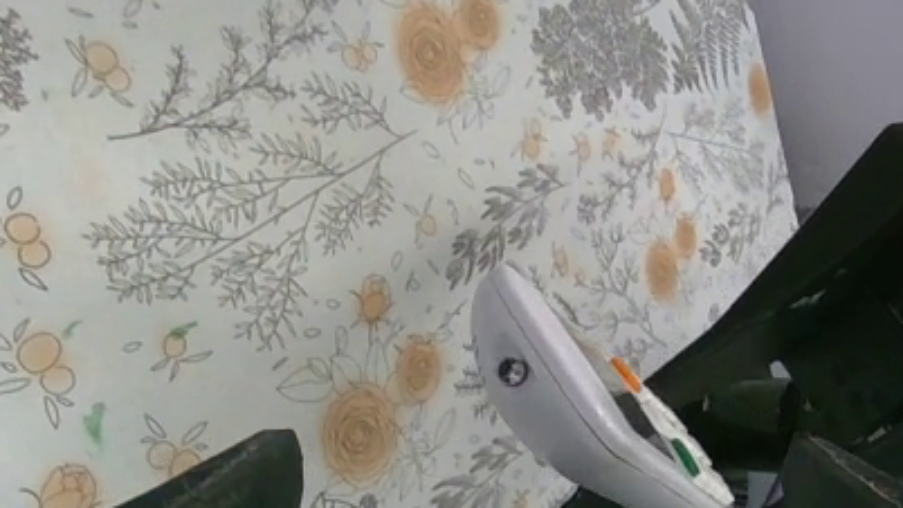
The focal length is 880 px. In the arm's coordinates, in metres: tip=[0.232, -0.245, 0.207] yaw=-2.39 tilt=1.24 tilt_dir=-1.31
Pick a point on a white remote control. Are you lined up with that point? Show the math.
White remote control: pixel (576, 405)
Where the gripper would land if it went straight down: (32, 445)
Error right in the picture ≈ 0.011 m
Error up in the picture ≈ 0.009 m
Picture right, in the arm's axes = (cos(yaw), sin(yaw)) = (cos(-2.39), sin(-2.39)) = (-0.731, -0.683)
Picture up, in the arm's axes = (-sin(yaw), cos(yaw)) = (0.683, -0.731)
Move = error right × picture right + error up × picture up = 0.011 × (-0.731, -0.683) + 0.009 × (0.683, -0.731) = (-0.002, -0.014) m
New position = tip + move = (0.232, -0.245) + (-0.002, -0.014) = (0.230, -0.259) m
Length of the move = √((-0.002)² + (-0.014)²) = 0.014 m
Lined up (within 0.02 m)? 0.014 < 0.02, so yes
